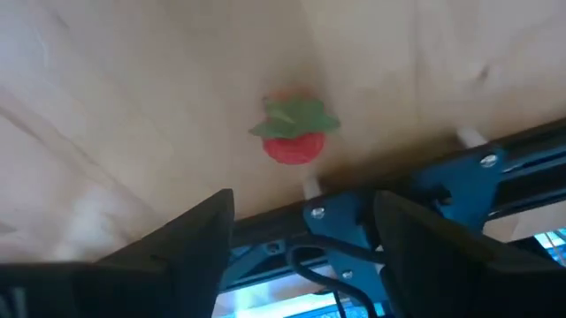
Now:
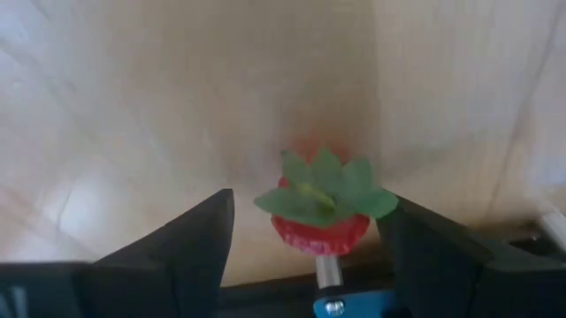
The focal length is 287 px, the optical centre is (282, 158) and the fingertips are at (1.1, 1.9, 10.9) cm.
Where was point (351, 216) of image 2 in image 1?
[311, 132]
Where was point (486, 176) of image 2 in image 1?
[408, 104]
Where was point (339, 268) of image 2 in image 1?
[318, 184]
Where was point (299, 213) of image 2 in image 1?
[277, 132]
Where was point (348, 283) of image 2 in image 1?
[326, 193]
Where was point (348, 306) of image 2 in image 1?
[328, 209]
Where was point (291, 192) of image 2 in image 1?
[273, 123]
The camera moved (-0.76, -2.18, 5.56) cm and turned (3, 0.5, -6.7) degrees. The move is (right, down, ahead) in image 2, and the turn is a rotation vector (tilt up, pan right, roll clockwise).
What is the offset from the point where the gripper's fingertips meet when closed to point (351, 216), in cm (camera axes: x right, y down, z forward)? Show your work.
Same point in image 1: (311, 132)
Lens distortion: small
With the camera's turn undone = (311, 132) rotated by (-3, -0.5, 6.7) degrees = (310, 150)
Disparity in y = 150 - 216 = -66 px
Pixels from centre = 150 - 158 = -8 px
Depth = (focal length × move down - pixels from centre × move ahead) / disparity = (287 × (-2.18) - (-8) × 5.56) / (-66) = (-625.66 - (-44.48)) / (-66) = -581.18 / (-66) = 8.8 cm
Right of the camera = (x - centre x) × depth / focal length = (351 - 282) × 8.8 / 287 = 2.1 cm
Down from the camera = (y - centre y) × depth / focal length = (216 - 158) × 8.8 / 287 = 1.8 cm
From the fingertips = (right, down, depth) - fingertips = (2.1, 1.8, 8.8) - (1.1, 1.9, 10.9) = (1.0, -0.1, -2.1) cm
Between the fingers? yes
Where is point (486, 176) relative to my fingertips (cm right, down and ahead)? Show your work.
Same point in image 1: (408, 104)
Lens distortion: small
With the camera's turn undone = (408, 104) rotated by (-3, -0.5, 6.7) degrees = (409, 134)
Disparity in x = 409 - 486 = -77 px
Pixels from centre = 409 - 282 = 127 px
Depth = (focal length × move right - pixels from centre × move ahead) / disparity = (287 × (-0.76) - 127 × 5.56) / (-77) = (-218.12 - 706.12) / (-77) = -924.24 / (-77) = 12.0 cm
Right of the camera ≈ 8.7 cm
Down from the camera ≈ 0.7 cm
From the fingertips = (right, down, depth) - fingertips = (8.7, 0.7, 12.0) - (1.1, 1.9, 10.9) = (7.6, -1.2, 1.1) cm
Between the fingers? no
